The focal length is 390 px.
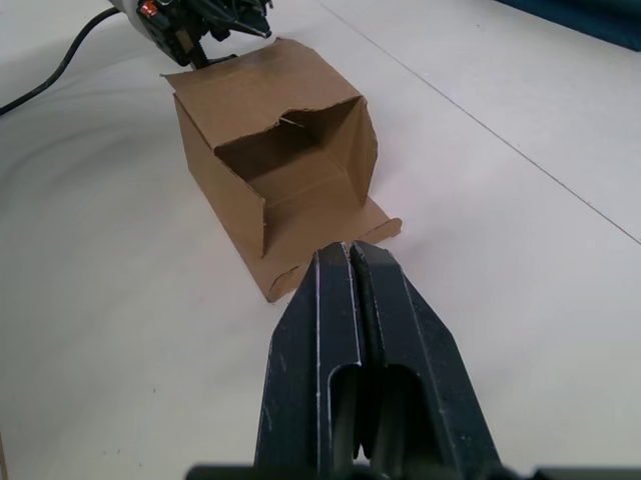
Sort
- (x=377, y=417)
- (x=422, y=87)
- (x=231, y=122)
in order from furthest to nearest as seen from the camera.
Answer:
(x=422, y=87), (x=231, y=122), (x=377, y=417)

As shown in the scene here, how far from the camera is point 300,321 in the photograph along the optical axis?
0.068m

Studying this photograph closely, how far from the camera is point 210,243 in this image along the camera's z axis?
0.854 feet

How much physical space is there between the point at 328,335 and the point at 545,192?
28.4 centimetres

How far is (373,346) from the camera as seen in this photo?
0.204ft

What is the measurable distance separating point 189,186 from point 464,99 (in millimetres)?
253

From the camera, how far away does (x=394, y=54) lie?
0.394 m

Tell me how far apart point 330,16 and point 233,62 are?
0.741 feet

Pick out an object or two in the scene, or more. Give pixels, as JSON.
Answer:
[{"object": "small cardboard box", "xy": [270, 160]}]

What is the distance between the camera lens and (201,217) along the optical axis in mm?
273

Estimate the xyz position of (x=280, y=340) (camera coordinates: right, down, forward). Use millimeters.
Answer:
(-7, 18, 66)

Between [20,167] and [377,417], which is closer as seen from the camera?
[377,417]

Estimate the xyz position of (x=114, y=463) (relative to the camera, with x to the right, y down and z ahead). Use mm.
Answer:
(-98, 110, 184)

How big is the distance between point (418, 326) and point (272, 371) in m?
0.025

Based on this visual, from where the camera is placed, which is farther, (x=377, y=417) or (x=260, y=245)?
(x=260, y=245)

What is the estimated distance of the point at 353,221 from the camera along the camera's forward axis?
0.857 feet

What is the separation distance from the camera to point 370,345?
2.48 inches

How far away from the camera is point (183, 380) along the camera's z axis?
0.207m
